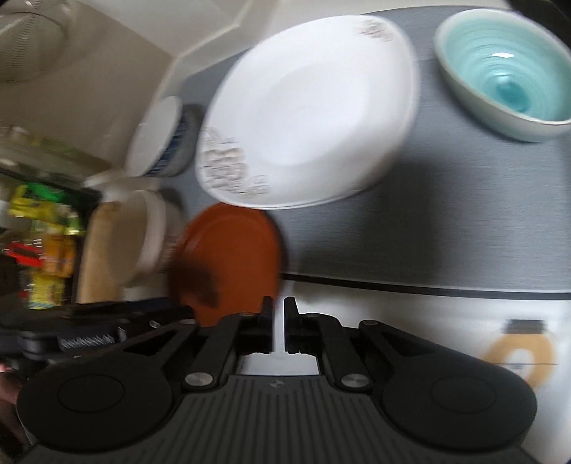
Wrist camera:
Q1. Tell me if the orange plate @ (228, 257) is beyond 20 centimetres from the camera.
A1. yes

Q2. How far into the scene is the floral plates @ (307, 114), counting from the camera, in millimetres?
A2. 224 millimetres

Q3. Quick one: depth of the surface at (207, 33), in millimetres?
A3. 309 millimetres

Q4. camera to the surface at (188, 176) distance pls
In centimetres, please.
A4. 31.9 centimetres

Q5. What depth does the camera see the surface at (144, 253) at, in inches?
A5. 10.1 inches

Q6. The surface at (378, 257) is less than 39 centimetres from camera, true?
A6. yes

